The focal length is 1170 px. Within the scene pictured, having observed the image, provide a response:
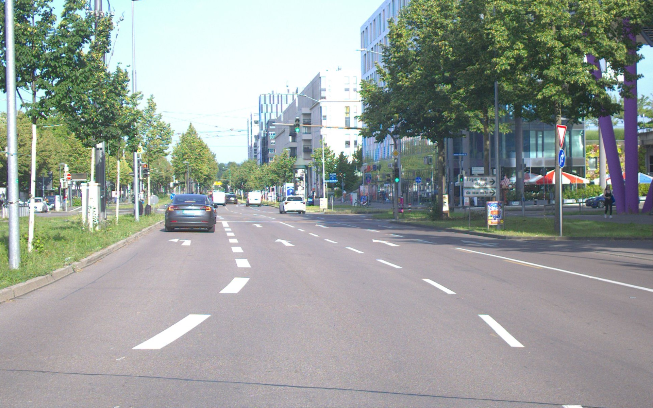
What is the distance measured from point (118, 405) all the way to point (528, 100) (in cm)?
4067

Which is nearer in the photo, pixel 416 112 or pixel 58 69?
pixel 58 69

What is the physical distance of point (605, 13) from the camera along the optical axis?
125 feet

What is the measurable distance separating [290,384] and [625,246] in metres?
22.8

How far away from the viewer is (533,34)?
127 ft

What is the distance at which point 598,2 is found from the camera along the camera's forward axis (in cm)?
3607

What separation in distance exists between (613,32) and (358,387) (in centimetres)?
3040

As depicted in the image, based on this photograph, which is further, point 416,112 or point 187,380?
point 416,112

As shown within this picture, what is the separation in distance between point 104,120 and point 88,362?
88.4 ft

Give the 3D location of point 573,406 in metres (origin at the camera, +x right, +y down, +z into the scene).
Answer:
(1.66, 1.37, 7.77)

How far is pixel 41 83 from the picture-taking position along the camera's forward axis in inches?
935

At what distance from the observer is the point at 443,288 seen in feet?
56.4

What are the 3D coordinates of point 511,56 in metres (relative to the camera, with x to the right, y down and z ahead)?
(6.00, -4.56, 37.32)

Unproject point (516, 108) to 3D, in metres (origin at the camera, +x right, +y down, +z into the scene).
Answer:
(8.09, -3.85, 49.17)

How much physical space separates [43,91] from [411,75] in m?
27.9

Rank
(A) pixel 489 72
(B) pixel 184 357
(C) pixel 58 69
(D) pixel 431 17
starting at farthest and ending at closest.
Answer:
(D) pixel 431 17, (A) pixel 489 72, (C) pixel 58 69, (B) pixel 184 357

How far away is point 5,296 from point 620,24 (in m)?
28.8

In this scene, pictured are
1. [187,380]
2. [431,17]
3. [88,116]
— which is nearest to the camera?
[187,380]

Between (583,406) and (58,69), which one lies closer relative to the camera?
(583,406)

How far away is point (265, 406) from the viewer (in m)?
7.68

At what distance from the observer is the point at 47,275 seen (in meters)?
16.9

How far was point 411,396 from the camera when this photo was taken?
8.11 meters

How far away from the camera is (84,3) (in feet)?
78.5
